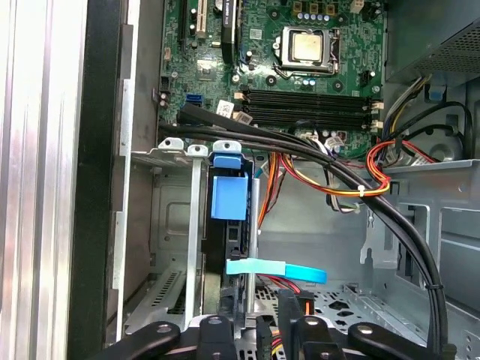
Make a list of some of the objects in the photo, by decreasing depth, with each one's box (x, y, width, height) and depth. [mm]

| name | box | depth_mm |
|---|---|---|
| black cable bundle | [382, 101, 93, 58] | 335 |
| computer processor | [273, 26, 67, 49] | 324 |
| green motherboard | [159, 0, 226, 158] | 323 |
| red and yellow wire | [280, 140, 155, 57] | 277 |
| black cable bundle | [159, 114, 289, 244] | 253 |
| blue plastic strap | [213, 154, 29, 16] | 178 |
| blue plastic strap | [226, 258, 101, 26] | 174 |

